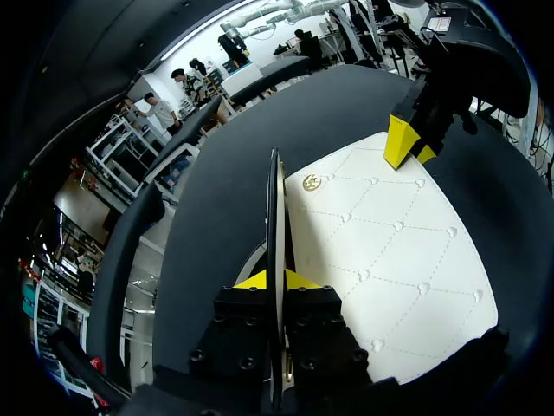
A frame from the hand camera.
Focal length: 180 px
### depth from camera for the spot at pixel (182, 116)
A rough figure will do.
418cm

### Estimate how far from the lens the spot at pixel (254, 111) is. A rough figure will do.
62cm

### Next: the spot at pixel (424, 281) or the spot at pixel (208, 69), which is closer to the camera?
the spot at pixel (424, 281)

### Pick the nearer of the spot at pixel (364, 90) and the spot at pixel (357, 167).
the spot at pixel (357, 167)

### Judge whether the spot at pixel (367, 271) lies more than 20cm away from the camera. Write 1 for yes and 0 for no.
0

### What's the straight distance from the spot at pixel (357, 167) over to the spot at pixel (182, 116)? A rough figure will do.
544cm

